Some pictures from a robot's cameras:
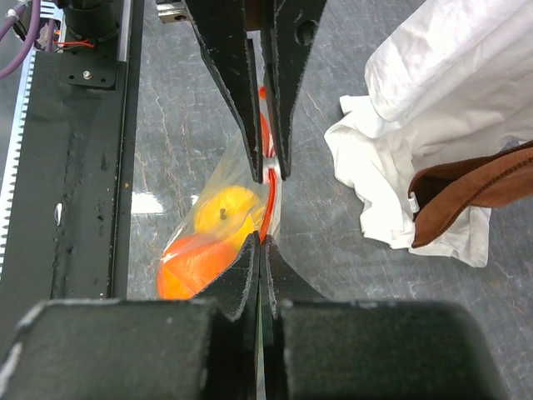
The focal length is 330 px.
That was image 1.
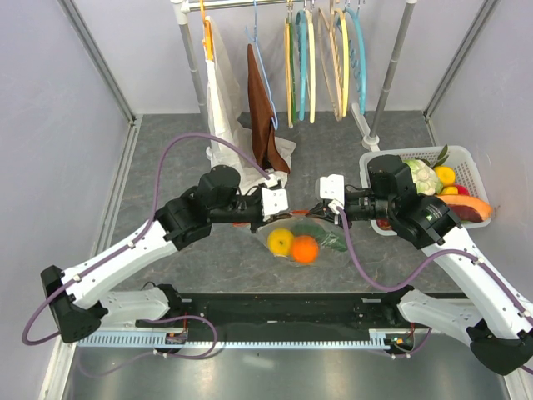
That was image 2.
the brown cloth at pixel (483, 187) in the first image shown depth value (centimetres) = 32.5
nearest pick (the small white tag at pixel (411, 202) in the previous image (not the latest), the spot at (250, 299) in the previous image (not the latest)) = spot at (250, 299) in the previous image (not the latest)
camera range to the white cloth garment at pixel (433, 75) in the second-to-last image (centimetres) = 30.0
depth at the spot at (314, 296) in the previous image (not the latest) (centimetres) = 8.1
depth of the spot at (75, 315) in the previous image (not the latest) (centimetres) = 3.3
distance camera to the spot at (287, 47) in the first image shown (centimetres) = 12.2
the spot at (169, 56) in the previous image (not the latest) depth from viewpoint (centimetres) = 49.5
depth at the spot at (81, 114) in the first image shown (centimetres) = 43.6
